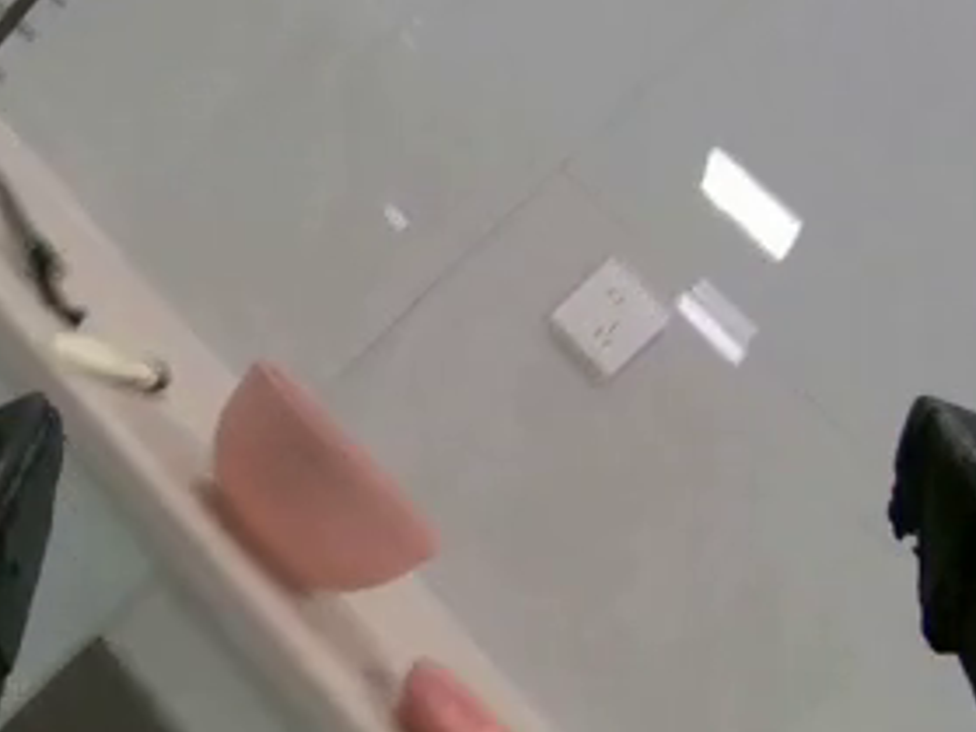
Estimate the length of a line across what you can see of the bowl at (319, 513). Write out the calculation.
True size ≈ 11.9 cm
Edge pixels: (224, 413), (383, 580)
Apparent size = √((383 - 224)² + (580 - 413)²) = 231 px
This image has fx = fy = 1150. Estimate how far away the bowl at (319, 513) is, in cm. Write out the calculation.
Depth = focal length × true size / apparent size = 1150 × 11.9 / 231 = 59.2 cm
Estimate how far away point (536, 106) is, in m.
1.160
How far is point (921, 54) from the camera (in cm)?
108.3
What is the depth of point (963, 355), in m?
1.033
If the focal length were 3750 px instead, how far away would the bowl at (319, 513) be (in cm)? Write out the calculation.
Depth = focal length × true size / apparent size = 3750 × 11.9 / 231 = 193.2 cm
